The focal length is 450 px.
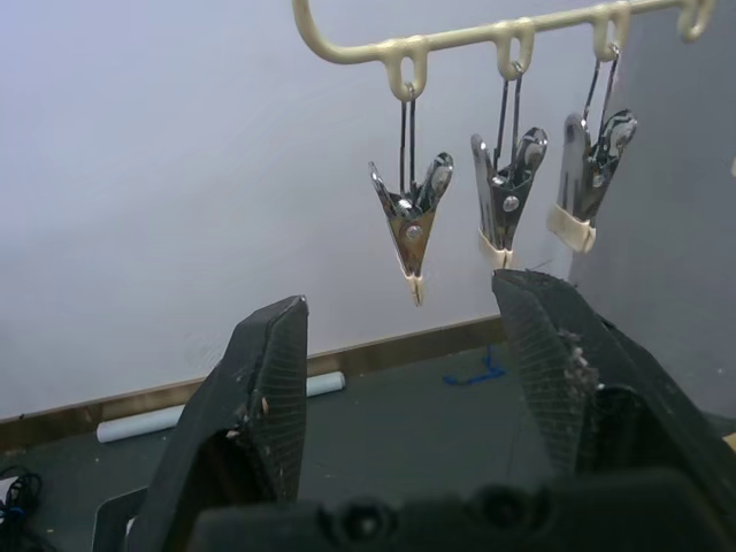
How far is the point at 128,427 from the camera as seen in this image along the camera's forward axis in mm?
936

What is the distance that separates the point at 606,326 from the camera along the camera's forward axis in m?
0.07

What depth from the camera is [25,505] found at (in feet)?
2.81

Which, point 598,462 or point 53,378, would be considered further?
point 53,378

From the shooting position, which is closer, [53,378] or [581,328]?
[581,328]

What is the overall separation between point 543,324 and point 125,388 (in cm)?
97.3

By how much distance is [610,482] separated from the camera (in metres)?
0.06

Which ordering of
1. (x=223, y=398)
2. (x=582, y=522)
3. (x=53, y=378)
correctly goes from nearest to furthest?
1. (x=582, y=522)
2. (x=223, y=398)
3. (x=53, y=378)

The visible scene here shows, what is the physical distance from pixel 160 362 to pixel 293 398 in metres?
0.88

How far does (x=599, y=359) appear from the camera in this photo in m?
0.07

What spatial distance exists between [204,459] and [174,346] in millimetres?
859

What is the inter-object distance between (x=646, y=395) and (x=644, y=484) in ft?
0.05

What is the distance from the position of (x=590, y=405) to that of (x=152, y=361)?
91.9 cm

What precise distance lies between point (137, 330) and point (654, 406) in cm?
87.6

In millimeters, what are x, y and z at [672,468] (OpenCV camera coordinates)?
(41, 27, 62)

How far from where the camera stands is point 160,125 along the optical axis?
603mm

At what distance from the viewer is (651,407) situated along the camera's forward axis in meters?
0.06

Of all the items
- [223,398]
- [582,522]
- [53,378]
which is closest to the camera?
[582,522]

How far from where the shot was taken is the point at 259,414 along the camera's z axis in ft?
0.22

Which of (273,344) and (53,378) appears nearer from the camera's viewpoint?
(273,344)

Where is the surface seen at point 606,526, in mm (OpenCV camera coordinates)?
(26, 28, 50)

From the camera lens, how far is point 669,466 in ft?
0.20

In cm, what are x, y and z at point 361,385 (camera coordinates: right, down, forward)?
(-2.2, 23.4, 94.0)
